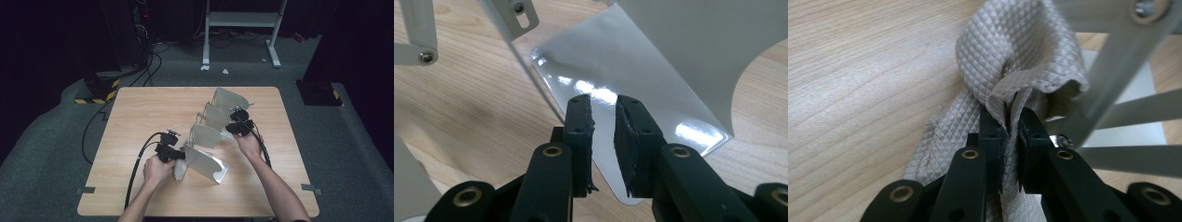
**From where this photo was taken, how far away is the spot at pixel x=483, y=70? No need to be exact.**
185 mm.

**What is the true 3D distance from the glossy flat plate near x=614, y=59 to the spot at pixel x=602, y=217? No need to be exact.**
112 mm.

**Please report the distance between the lens and the spot at pixel x=459, y=175. No need to be exact.**
161 mm.

**Would you say the spot at pixel x=602, y=217 or the spot at pixel x=755, y=77 is farther from the camera?**
The spot at pixel x=755, y=77.

